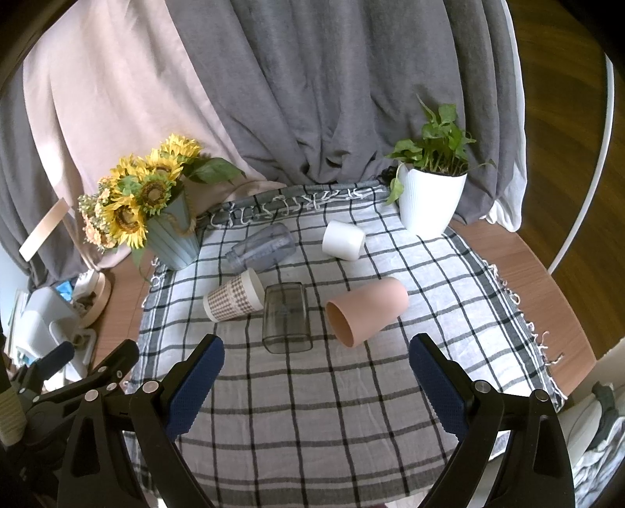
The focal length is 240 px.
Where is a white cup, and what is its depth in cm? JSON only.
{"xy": [344, 238], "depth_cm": 41.5}
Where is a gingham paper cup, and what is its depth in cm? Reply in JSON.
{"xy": [234, 299], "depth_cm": 34.8}
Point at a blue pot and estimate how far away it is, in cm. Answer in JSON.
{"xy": [172, 231], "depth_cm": 41.1}
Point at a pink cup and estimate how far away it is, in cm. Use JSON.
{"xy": [367, 311], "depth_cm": 29.9}
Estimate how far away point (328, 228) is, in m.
0.42
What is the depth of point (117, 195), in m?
0.28
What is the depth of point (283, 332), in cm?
29.9
